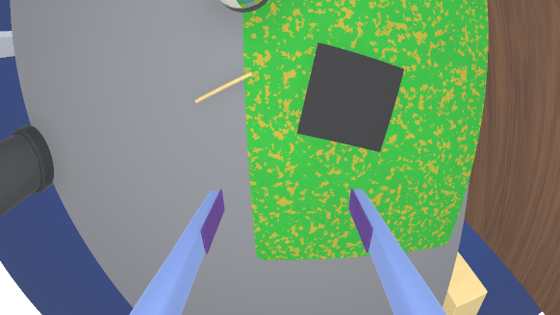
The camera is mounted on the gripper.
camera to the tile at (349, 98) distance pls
About 200 millimetres.
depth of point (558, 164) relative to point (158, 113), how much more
About 68 millimetres.
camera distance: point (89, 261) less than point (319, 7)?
No.
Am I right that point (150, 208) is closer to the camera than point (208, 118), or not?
No.
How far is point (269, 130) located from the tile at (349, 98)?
About 72 millimetres.
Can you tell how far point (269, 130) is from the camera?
About 213 millimetres.
